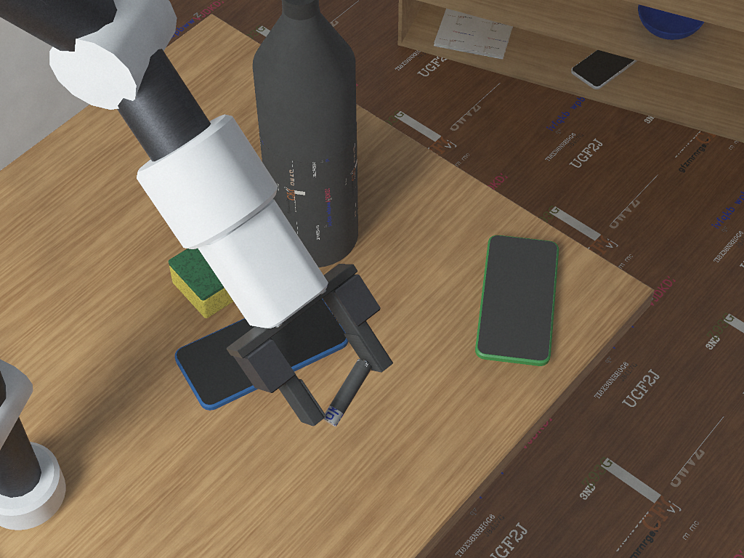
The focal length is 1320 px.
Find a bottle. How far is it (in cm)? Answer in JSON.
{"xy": [310, 128], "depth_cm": 112.4}
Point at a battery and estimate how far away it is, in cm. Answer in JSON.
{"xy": [347, 391], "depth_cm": 81.9}
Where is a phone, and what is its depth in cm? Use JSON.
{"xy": [517, 301], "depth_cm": 124.9}
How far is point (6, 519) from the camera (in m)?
1.099
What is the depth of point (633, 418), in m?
2.161
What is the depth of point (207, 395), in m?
1.188
